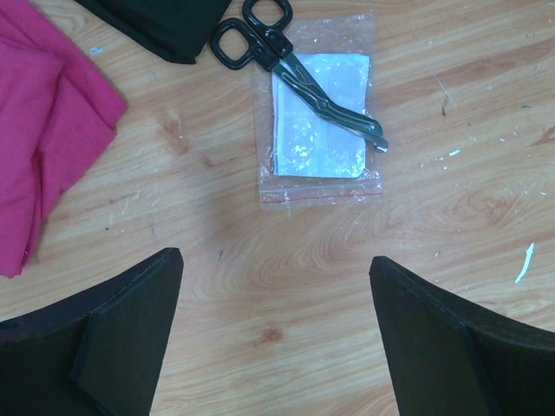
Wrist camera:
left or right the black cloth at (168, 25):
Left.
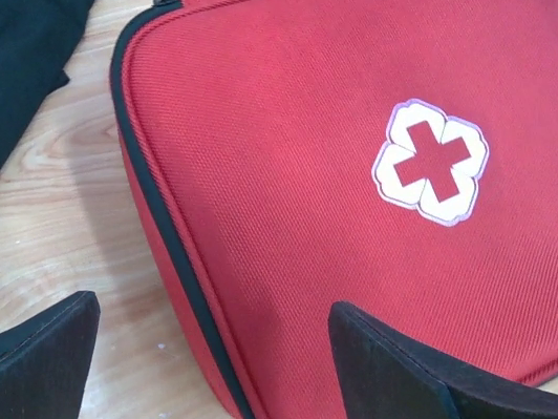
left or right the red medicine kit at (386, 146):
Right.
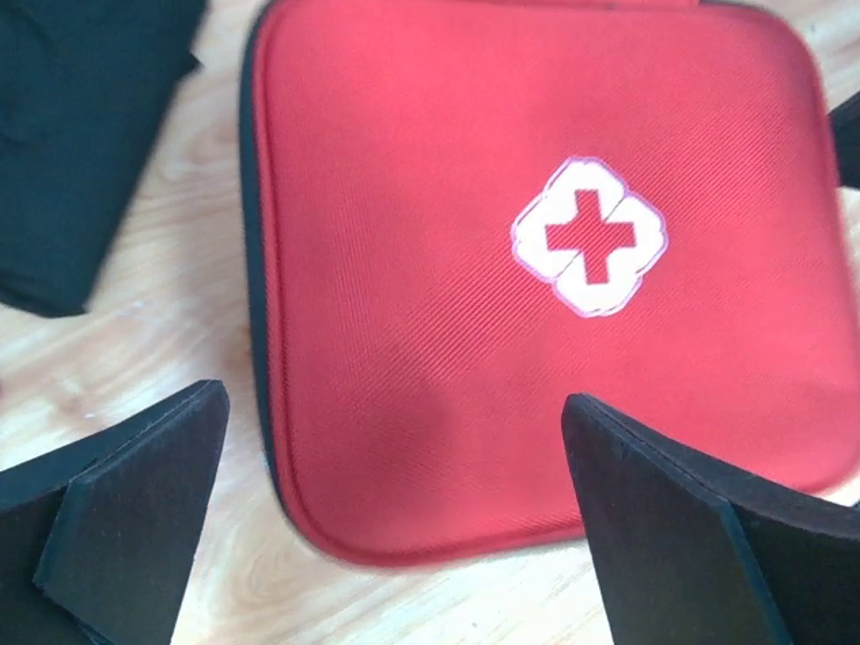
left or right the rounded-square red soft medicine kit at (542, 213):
Right.
